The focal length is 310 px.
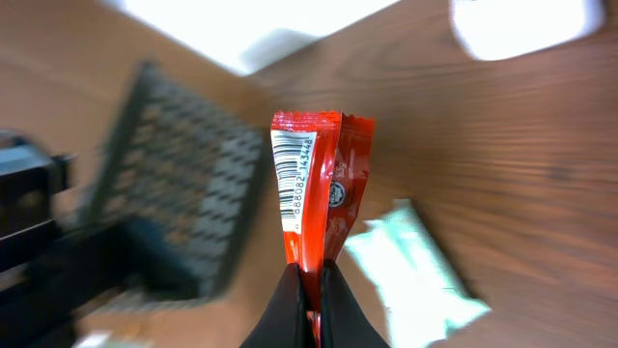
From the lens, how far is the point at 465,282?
265 mm

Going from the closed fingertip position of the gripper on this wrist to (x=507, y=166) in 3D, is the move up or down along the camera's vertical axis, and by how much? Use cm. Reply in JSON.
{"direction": "up", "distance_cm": 4.0}

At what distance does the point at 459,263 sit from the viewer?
0.901 ft

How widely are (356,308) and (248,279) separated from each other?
517mm

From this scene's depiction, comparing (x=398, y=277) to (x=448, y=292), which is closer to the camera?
(x=448, y=292)

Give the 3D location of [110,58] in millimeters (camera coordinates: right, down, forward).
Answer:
(-517, -301, 820)

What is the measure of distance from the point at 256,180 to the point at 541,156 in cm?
44.9

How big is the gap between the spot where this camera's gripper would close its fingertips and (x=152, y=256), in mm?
166

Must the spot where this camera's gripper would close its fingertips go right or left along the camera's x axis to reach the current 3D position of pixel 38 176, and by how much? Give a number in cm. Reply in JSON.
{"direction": "left", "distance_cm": 15.0}

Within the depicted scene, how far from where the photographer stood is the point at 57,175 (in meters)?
0.183

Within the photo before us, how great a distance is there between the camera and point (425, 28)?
1.339 feet

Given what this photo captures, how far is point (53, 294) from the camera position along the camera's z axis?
0.194m

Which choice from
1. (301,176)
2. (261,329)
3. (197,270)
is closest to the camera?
(261,329)

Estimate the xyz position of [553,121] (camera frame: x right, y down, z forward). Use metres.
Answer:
(0.202, -0.042, 0.254)

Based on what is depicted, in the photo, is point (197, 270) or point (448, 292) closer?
point (448, 292)

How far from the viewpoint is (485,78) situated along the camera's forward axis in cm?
31.6

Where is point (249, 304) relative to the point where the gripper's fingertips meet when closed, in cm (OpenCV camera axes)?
(-9.3, 18.4, 42.1)

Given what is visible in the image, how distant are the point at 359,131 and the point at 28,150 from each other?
195mm

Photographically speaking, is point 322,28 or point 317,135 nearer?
point 317,135

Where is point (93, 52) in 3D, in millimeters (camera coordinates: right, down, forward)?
(-550, -309, 801)

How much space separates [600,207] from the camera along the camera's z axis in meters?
0.214

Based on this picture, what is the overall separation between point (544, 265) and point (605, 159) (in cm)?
8.6

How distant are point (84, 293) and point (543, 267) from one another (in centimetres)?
32.6

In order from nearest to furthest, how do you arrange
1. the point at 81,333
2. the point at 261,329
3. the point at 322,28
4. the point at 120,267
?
the point at 261,329 → the point at 81,333 → the point at 120,267 → the point at 322,28

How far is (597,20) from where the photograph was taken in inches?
9.96

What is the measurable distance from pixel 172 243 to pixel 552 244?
49.1cm

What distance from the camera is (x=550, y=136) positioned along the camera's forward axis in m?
0.252
